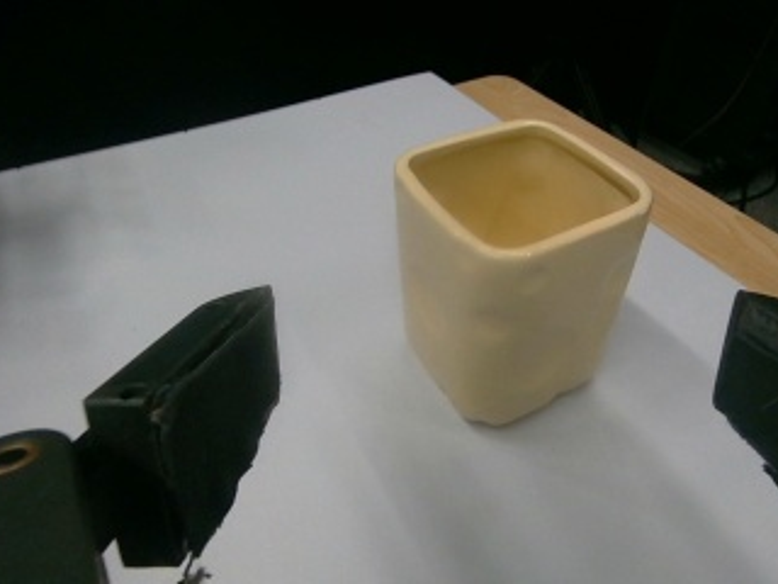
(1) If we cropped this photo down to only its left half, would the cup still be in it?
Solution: no
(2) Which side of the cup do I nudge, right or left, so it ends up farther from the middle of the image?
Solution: left
